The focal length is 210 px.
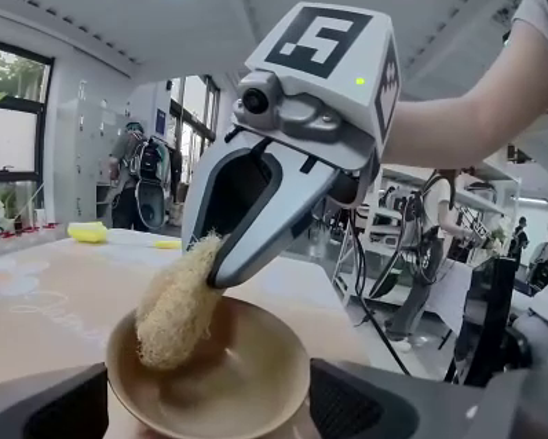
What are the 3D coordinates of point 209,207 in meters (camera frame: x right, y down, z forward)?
(-0.045, -0.010, 0.145)

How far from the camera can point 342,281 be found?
104.47 inches

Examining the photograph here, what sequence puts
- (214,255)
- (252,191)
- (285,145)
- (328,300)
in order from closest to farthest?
(214,255) < (285,145) < (252,191) < (328,300)

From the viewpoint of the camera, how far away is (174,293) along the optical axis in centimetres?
11.0

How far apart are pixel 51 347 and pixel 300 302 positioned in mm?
300

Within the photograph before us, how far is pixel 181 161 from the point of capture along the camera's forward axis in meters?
3.941

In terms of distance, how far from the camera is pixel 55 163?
1.515 metres

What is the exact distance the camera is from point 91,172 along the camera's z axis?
173.0 centimetres

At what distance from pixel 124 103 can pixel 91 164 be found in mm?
1137

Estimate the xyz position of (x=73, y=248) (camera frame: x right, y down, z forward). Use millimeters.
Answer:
(-399, 41, 291)

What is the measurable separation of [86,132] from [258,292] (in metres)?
2.561

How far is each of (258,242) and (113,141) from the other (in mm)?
2855

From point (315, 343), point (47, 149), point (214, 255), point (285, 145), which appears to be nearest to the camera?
point (214, 255)

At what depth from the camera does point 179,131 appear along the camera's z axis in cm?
448.3

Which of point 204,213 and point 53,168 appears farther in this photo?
point 53,168

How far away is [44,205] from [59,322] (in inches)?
113.31

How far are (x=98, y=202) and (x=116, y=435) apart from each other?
8.593 ft

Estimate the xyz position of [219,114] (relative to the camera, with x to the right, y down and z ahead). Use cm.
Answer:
(-150.5, -329.1, 615.9)

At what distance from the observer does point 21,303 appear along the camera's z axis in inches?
4.14

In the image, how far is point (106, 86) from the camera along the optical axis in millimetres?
2188

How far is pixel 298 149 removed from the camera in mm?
148

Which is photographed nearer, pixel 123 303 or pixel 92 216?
pixel 123 303
